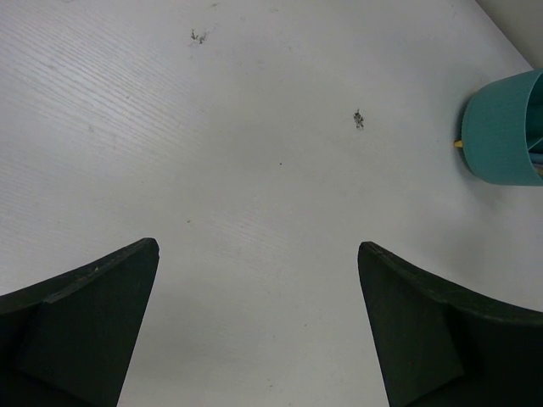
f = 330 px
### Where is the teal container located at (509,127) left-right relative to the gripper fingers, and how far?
That's 0.289 meters right.

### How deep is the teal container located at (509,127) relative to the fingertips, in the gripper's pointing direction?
0.240 meters.

